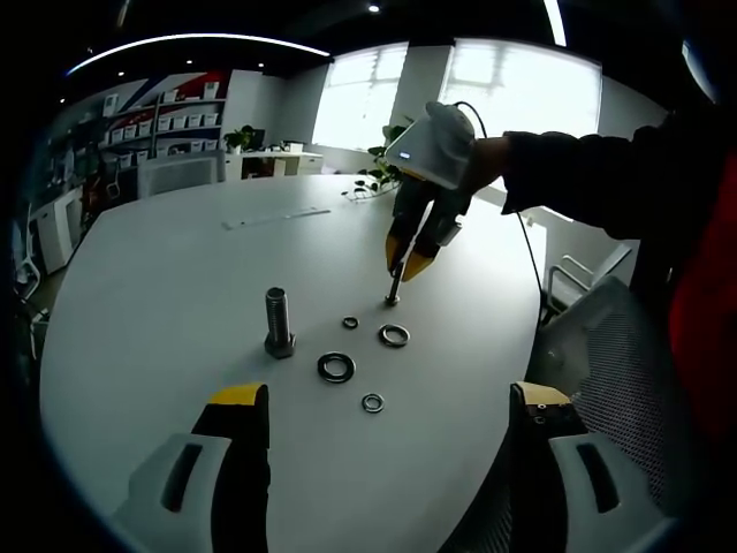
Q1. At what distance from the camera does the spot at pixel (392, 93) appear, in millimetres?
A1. 2600

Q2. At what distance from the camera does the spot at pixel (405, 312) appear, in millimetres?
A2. 319

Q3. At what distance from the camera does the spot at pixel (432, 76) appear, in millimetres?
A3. 2133

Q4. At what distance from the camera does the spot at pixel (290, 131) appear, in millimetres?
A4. 3888

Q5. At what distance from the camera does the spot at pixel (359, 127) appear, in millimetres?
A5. 3081

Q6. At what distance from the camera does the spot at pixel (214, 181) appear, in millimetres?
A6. 796

